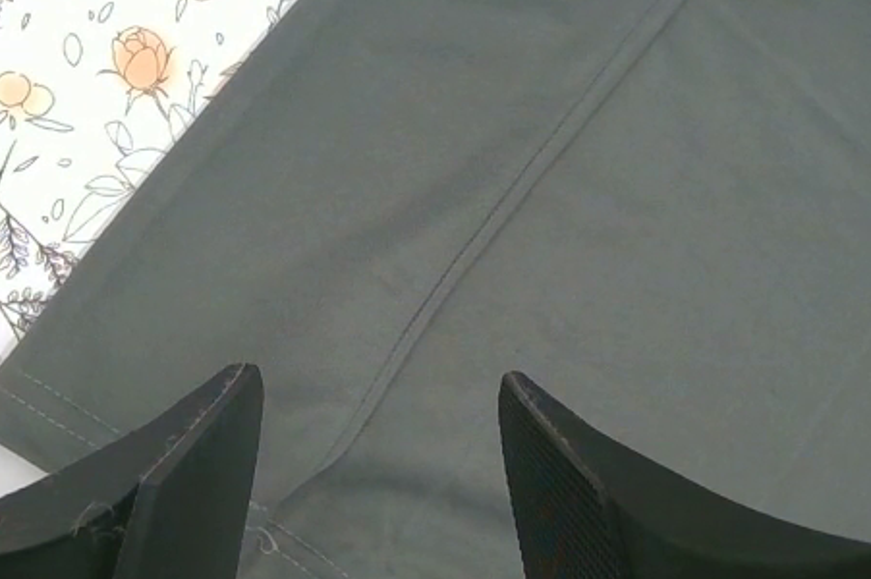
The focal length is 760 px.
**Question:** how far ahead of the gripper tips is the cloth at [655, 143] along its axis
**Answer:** 13.1 centimetres

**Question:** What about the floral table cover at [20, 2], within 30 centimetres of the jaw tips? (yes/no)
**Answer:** Yes

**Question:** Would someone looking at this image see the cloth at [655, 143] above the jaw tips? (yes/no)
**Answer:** Yes

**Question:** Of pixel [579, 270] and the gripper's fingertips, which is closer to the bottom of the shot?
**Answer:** The gripper's fingertips

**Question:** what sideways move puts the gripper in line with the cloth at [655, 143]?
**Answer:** 9.8 centimetres right

